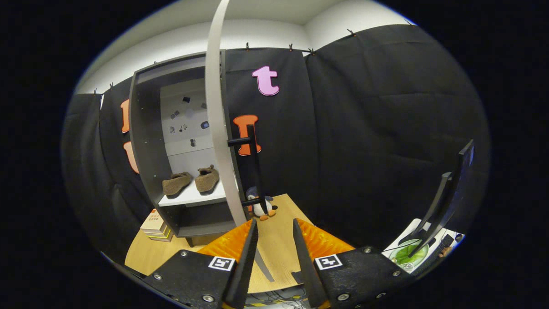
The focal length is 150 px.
A straight line from point 278,96 to the shoe cabinet at 148,139 would be 30 inches long.
The depth at the shoe cabinet at 148,139 is 18 inches.
The distance from the camera to point 178,123 is 26 inches.
In camera coordinates, point 193,185 has a depth of 24 inches.
The estimated depth of point 152,198 from the camera is 16 inches.
Comparing point 201,141 and point 278,96, the smaller distance from the camera belongs to point 201,141.
In this image, the depth of point 244,74 is roughly 30 inches.
